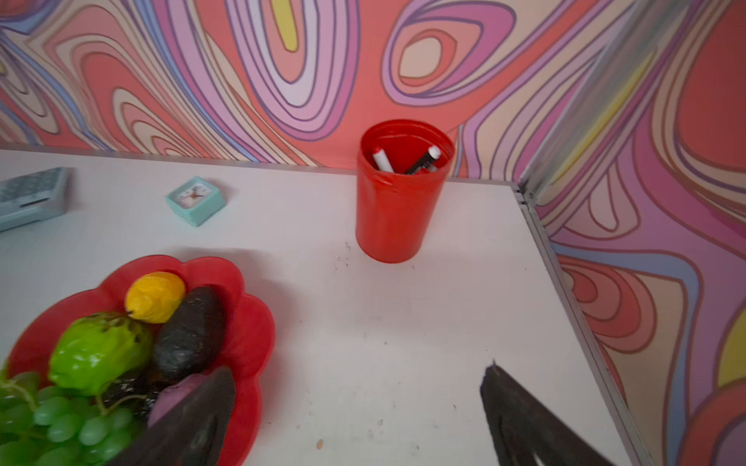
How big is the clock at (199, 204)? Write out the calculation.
Actual size ≈ 6.8 cm
Edges: (183, 184), (209, 217)
Apparent size = sqrt((209 - 183)^2 + (217 - 184)^2) = 42 px
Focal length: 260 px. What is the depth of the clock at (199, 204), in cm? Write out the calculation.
Depth = focal length * actual size / apparent size = 260 * 6.8 / 42 = 42.1 cm
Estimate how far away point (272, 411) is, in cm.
27.1
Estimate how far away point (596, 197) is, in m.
0.39
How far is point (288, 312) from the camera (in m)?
0.33
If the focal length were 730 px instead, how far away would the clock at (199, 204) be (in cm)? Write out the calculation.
Depth = focal length * actual size / apparent size = 730 * 6.8 / 42 = 118.2 cm
